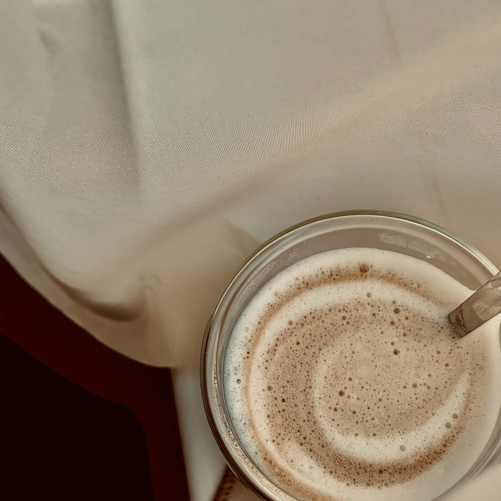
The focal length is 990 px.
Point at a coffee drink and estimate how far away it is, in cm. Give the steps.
Location: (361, 382)
Edges: (237, 321), (486, 443)
Apparent size = sqrt((486 - 237)**2 + (443 - 321)**2) = 277 px
Actual size ~ 7.3 cm
Depth = focal length * actual size / apparent size = 990 * 7.3 / 277 = 26.1 cm
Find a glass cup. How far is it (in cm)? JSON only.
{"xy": [390, 241], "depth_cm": 26.0}
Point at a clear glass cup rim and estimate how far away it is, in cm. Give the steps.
Location: (245, 462)
Edges: (252, 489), (465, 242)
Apparent size = sqrt((465 - 252)**2 + (489 - 242)**2) = 326 px
Actual size ~ 8.2 cm
Depth = focal length * actual size / apparent size = 990 * 8.2 / 326 = 24.9 cm
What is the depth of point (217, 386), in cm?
25.3
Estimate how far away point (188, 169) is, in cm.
24.3
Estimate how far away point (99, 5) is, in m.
0.23
